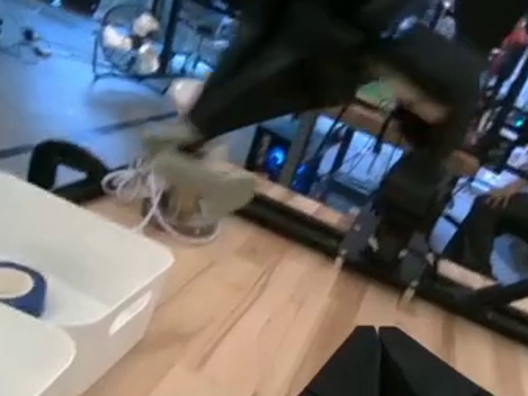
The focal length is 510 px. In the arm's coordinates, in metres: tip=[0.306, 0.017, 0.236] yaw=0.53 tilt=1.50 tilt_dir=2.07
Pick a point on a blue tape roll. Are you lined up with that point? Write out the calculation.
Blue tape roll: pixel (7, 282)
Going straight down, the gripper lands: below the picture
Offset right in the picture ≈ -0.212 m
Offset up in the picture ≈ 0.270 m
Picture right, in the arm's axes = (cos(yaw), sin(yaw)) = (cos(0.53), sin(0.53)) = (0.863, 0.506)
Picture up, in the arm's axes = (-sin(yaw), cos(yaw)) = (-0.506, 0.863)
Move = offset right · picture right + offset up · picture up = -0.212 · (0.863, 0.506) + 0.270 · (-0.506, 0.863) = (-0.320, 0.126) m
New position = tip + move = (0.306, 0.017) + (-0.320, 0.126) = (-0.014, 0.143) m
Length of the move = √((-0.320)² + 0.126²) = 0.344 m
Lined up (within 0.02 m)? 0.344 ≥ 0.02, so no
